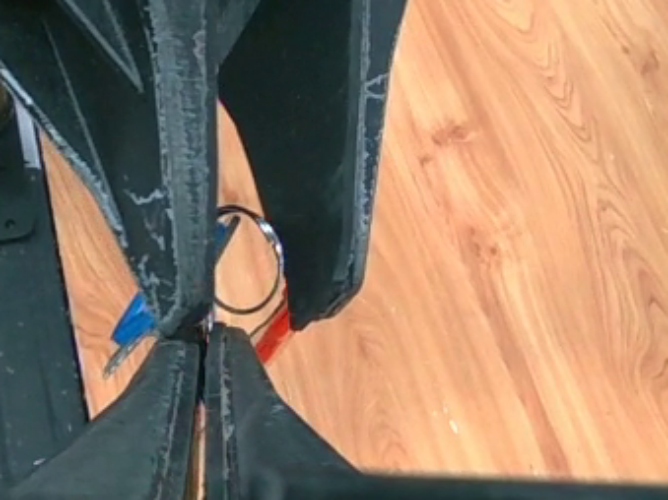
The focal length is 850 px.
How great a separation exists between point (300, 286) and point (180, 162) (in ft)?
0.125

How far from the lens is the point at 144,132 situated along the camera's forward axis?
129 millimetres

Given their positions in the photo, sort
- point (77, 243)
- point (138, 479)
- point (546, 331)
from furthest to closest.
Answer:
point (546, 331) → point (77, 243) → point (138, 479)

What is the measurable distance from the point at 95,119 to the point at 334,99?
0.040m

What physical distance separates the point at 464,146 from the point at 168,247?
1.666 ft

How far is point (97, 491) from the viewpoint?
2.96 inches

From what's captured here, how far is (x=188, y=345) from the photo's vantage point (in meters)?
0.127

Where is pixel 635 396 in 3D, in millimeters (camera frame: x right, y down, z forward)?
(184, 92, 563)

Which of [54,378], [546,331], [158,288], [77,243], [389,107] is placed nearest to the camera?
[158,288]

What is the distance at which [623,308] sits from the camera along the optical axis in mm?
589

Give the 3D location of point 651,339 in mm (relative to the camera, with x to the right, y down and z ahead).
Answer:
(201, 58, 584)

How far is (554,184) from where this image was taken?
62.0 cm

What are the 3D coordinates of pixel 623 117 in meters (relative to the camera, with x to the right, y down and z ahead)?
(0.208, -0.098, 0.660)

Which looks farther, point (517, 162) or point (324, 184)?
point (517, 162)

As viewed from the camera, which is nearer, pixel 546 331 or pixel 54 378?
pixel 54 378

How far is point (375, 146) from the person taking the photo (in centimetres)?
13.9

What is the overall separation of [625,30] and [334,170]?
0.622m

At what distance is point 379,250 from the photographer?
0.566 m

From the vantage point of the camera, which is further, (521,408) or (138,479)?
(521,408)

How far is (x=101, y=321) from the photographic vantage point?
0.501m

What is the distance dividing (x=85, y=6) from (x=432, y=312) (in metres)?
0.445

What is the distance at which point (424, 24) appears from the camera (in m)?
0.658

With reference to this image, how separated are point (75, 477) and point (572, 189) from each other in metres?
0.578
